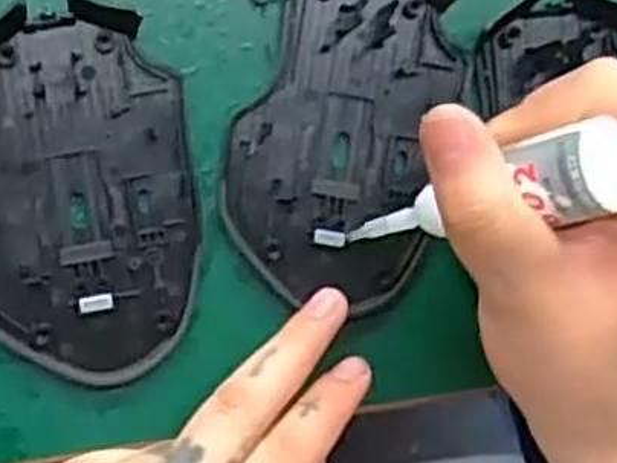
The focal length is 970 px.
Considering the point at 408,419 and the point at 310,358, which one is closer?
the point at 310,358

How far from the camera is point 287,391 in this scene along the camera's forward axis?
0.951 feet

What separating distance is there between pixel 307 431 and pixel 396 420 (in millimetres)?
183

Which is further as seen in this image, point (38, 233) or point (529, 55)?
point (529, 55)

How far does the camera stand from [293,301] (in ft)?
1.037

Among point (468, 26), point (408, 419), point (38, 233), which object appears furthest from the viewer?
point (408, 419)

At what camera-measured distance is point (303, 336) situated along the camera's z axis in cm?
30.0

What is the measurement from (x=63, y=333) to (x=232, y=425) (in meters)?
0.062

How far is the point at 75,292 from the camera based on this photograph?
0.297 m

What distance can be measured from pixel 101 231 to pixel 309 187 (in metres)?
0.070

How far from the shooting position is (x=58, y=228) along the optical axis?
297 millimetres

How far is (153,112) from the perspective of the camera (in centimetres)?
30.5

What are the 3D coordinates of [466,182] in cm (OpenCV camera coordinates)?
(4.0, -1.2, 25.0)

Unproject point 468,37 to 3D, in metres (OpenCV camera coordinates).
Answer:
(0.053, -0.065, 0.330)

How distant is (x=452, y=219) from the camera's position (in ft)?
0.832

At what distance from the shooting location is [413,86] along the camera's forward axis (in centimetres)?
32.8

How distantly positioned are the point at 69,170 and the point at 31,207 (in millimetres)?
17

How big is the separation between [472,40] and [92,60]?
0.417 feet

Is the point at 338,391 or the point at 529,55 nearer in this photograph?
the point at 338,391

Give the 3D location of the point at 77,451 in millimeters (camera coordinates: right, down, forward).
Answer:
(-73, 70, 302)

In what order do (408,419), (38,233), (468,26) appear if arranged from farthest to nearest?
(408,419)
(468,26)
(38,233)

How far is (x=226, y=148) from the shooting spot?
311mm

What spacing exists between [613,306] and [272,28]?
13.6 cm
